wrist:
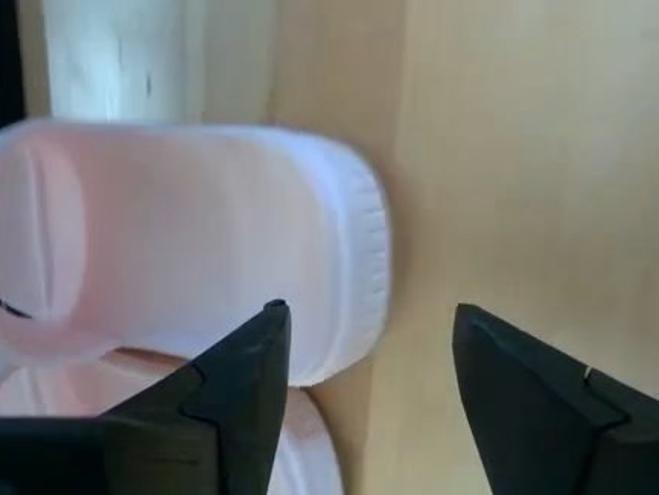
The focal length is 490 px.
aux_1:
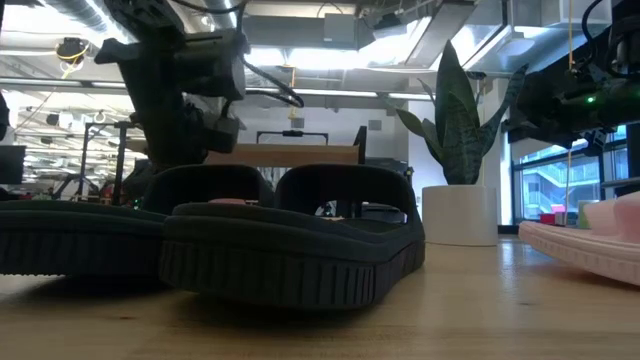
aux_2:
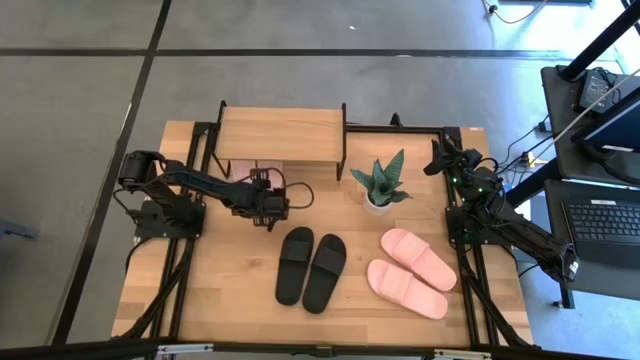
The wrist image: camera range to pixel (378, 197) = 0.145 m
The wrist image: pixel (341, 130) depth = 0.154 m
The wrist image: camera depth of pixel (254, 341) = 0.083 m
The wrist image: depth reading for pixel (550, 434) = 0.068 m
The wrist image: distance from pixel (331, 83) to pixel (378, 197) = 0.040 m
